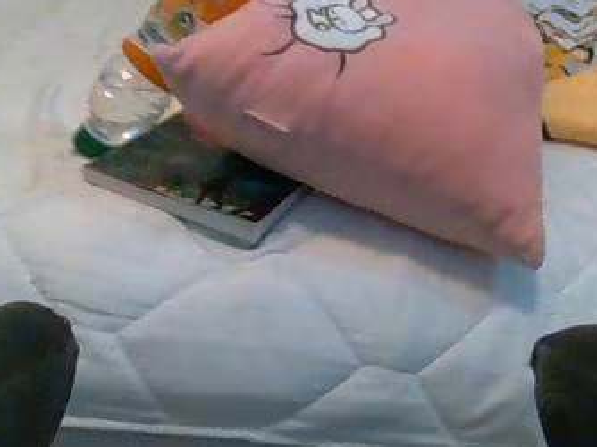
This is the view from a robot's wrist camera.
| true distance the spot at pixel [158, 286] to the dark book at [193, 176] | 0.099 m |
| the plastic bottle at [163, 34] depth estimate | 0.513 m |
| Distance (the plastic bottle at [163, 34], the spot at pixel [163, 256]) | 0.158 m |
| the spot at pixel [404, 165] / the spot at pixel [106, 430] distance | 0.243 m |
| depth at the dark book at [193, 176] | 0.519 m |
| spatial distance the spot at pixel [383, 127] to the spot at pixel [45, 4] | 0.630 m |
